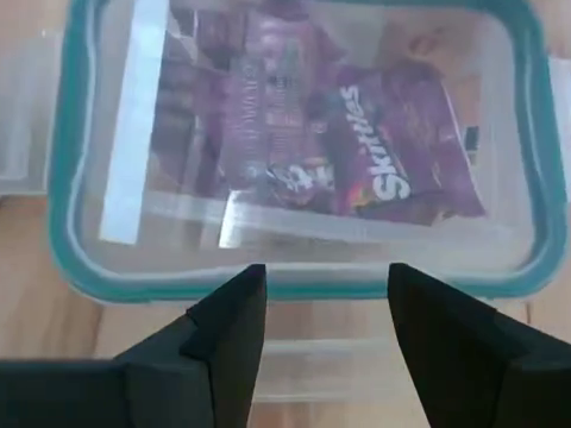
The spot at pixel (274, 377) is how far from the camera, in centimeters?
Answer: The distance from the camera to the spot at pixel (274, 377) is 17.0 centimeters.
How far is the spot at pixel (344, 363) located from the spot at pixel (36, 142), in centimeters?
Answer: The real-world distance between the spot at pixel (344, 363) and the spot at pixel (36, 142) is approximately 18.1 centimeters.
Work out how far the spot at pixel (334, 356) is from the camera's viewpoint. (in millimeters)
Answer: The camera is separated from the spot at pixel (334, 356) by 174 millimeters.
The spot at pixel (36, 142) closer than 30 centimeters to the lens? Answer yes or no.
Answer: Yes
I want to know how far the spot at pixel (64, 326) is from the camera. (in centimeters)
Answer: The depth of the spot at pixel (64, 326) is 17.0 centimeters.
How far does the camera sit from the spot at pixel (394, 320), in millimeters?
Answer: The estimated depth of the spot at pixel (394, 320) from the camera is 101 millimeters.
